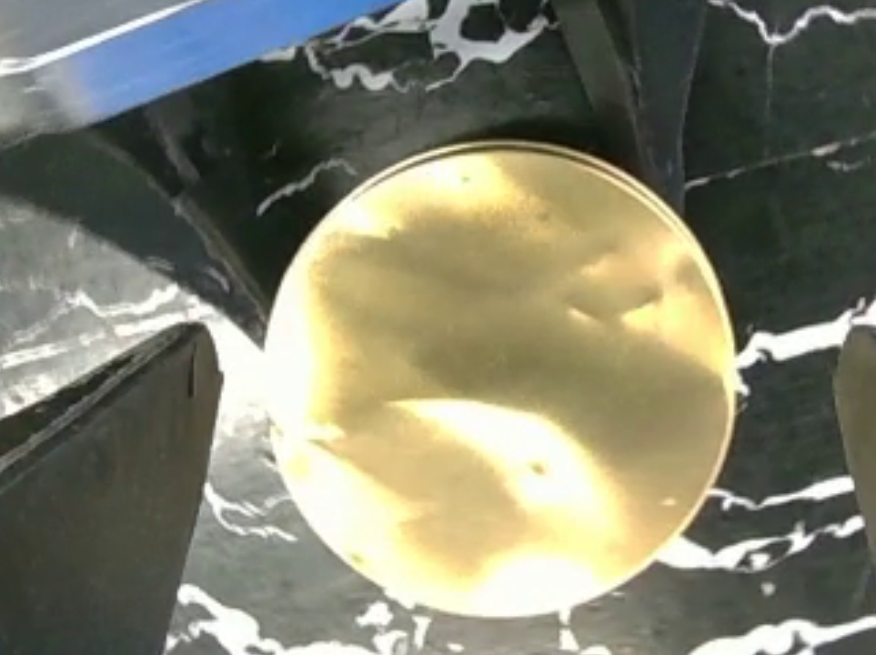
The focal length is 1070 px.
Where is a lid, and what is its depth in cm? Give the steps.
Location: (503, 377)
Edges: (502, 143), (502, 618)
Span in pixels = 618 − 143 = 475 px
Real span ≈ 8.2 cm
Distance = focal length × real span ÷ span in pixels = 1070 × 8.2 ÷ 475 = 18.5 cm
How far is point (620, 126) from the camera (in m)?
0.216
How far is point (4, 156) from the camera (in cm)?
13.7
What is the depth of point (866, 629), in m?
0.252
